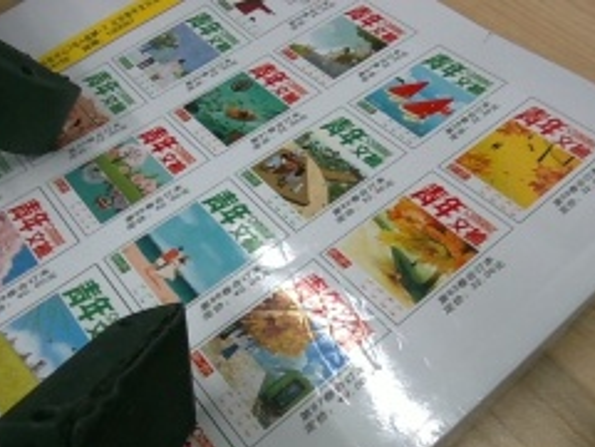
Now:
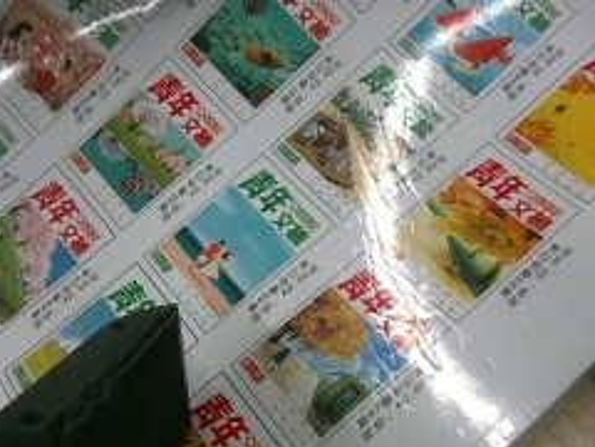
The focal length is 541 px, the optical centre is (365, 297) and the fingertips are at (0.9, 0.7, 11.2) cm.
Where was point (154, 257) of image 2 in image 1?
[114, 259]
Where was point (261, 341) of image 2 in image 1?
[211, 337]
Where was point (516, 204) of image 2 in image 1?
[456, 221]
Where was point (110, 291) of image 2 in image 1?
[66, 289]
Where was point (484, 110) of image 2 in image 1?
[429, 147]
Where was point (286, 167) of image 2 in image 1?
[248, 188]
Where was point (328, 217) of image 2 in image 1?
[283, 229]
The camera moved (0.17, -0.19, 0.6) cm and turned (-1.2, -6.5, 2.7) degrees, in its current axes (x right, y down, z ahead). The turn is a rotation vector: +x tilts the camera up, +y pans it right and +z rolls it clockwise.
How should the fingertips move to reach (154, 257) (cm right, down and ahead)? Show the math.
Match in image 1: (114, 259)
Lens distortion: too large to triangulate
Depth: about 11.9 cm
Right of the camera = (x - centre x) * depth / focal length = (154 - 365) * 11.9 / 541 = -4.6 cm
Down from the camera = (y - centre y) * depth / focal length = (257 - 297) * 11.9 / 541 = -0.9 cm
Offset = (right, down, depth) - fingertips = (-4.6, -0.9, 11.9) - (0.9, 0.7, 11.2) = (-5.5, -1.6, 0.7) cm
Would the fingertips close on that exact spot? no
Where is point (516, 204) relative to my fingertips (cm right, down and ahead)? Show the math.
Match in image 1: (456, 221)
Lens distortion: small
Corrected for the turn = (456, 221) rotated by (1.2, 6.5, -2.7) degrees = (517, 201)
Shift in y = 201 - 204 = -3 px, too small to triangulate
Depth: about 10.8 cm
Right of the camera = (x - centre x) * depth / focal length = (516 - 365) * 10.8 / 541 = 3.0 cm
Down from the camera = (y - centre y) * depth / focal length = (204 - 297) * 10.8 / 541 = -1.9 cm
Offset = (right, down, depth) - fingertips = (3.0, -1.9, 10.8) - (0.9, 0.7, 11.2) = (2.1, -2.6, -0.4) cm
Would the fingertips close on that exact spot? no
